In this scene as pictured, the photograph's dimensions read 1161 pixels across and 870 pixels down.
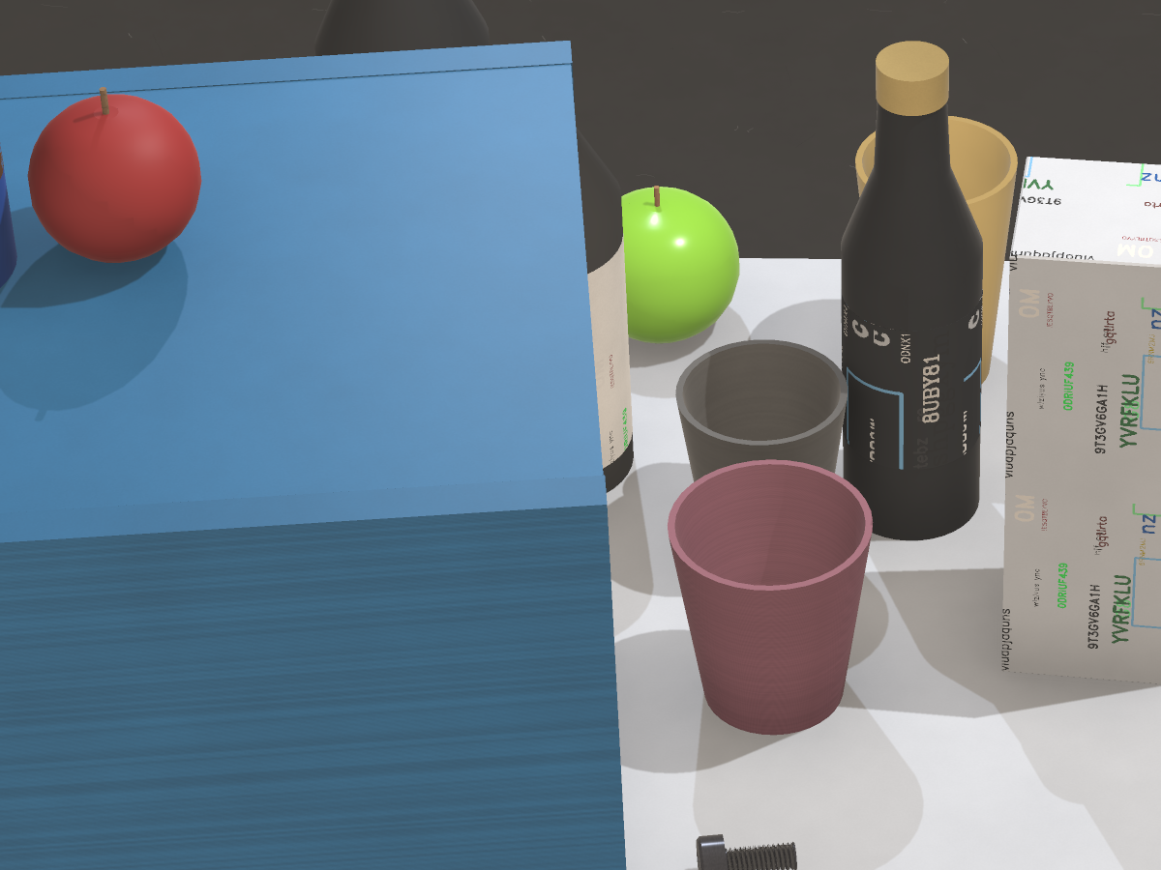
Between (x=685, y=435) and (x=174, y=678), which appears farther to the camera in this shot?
(x=685, y=435)

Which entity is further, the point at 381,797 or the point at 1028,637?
the point at 1028,637

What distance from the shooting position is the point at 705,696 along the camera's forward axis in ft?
6.11

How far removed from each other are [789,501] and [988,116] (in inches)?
60.96

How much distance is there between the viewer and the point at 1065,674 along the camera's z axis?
6.117 feet

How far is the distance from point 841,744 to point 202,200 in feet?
1.28

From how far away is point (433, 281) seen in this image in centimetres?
158.1

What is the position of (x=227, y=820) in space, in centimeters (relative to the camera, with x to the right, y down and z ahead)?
(-12.4, 13.5, 155.9)

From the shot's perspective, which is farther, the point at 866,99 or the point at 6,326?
the point at 866,99

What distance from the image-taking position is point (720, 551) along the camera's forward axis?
1.86m

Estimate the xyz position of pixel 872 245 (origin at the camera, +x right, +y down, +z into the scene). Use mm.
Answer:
(122, -79, 1856)

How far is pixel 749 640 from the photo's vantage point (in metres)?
1.80

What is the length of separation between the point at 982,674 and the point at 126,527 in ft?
1.67

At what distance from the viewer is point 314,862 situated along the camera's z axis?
61.96 inches

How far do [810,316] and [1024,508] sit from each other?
28.1cm

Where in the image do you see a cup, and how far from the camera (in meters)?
(778, 630), 1.798 meters

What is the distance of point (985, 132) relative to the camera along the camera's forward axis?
6.509 ft

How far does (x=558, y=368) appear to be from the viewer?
153.8 cm
